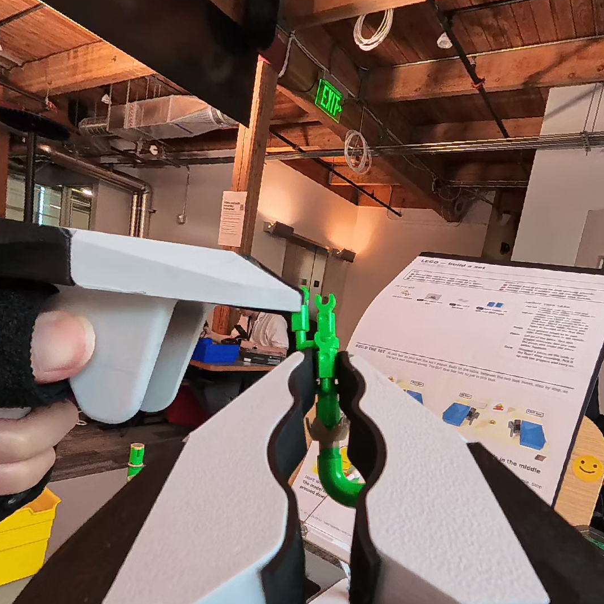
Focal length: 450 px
The green lego stem at [323, 374] is at a depth of 0.13m.
The distance between the lens and the spot at pixel [127, 12] is 3.10m.
Seen from the camera, the spot at pixel [598, 57] lies at a depth of 3.68m.
